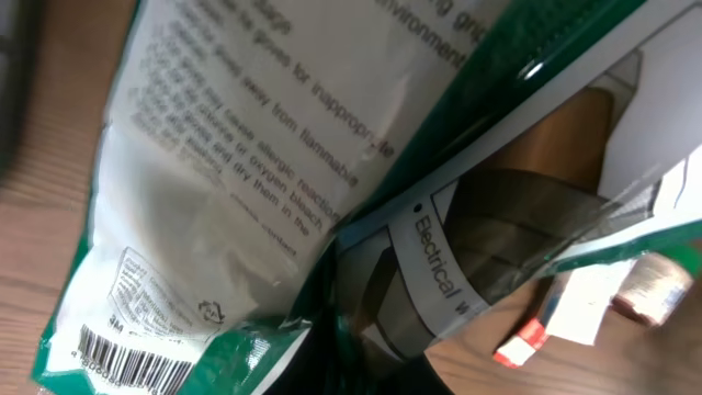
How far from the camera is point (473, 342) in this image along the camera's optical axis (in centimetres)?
37.5

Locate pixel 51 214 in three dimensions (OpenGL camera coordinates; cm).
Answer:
(-23.4, -1.2, -27.3)

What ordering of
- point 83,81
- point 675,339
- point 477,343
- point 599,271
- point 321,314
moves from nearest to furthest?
point 321,314 → point 83,81 → point 599,271 → point 477,343 → point 675,339

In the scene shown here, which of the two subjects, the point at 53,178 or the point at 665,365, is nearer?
the point at 53,178

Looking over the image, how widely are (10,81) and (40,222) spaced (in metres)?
0.10

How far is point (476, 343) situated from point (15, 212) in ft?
1.40

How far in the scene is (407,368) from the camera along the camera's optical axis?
61 millimetres

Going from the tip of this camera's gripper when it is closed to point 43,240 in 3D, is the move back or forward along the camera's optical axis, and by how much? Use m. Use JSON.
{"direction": "forward", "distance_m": 0.178}

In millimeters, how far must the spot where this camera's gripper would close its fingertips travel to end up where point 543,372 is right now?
409

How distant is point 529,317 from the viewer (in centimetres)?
38.5

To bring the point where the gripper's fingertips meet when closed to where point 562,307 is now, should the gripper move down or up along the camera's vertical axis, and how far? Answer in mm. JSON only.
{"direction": "down", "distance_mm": 73}

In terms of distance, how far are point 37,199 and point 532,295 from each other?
0.46 meters

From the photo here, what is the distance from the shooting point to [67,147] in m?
0.27

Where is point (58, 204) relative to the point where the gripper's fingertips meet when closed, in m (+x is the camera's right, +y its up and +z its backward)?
(-0.228, 0.029, -0.178)

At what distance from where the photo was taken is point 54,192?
0.27 metres

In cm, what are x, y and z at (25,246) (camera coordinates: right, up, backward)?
(-25.3, -3.7, -27.1)

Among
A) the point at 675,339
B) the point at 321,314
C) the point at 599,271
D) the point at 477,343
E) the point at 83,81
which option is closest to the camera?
the point at 321,314

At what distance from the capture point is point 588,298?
0.34m

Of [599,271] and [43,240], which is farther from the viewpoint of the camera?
[599,271]

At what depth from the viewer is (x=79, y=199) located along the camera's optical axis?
27.6 cm

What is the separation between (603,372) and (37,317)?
1.901ft

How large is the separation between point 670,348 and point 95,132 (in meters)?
0.67

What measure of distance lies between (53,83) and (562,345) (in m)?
0.55

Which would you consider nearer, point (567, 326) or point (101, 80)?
point (101, 80)

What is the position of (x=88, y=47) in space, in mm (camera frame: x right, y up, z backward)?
(-201, 114, -266)

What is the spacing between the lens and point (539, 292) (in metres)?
0.38

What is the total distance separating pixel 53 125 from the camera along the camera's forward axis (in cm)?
26.7
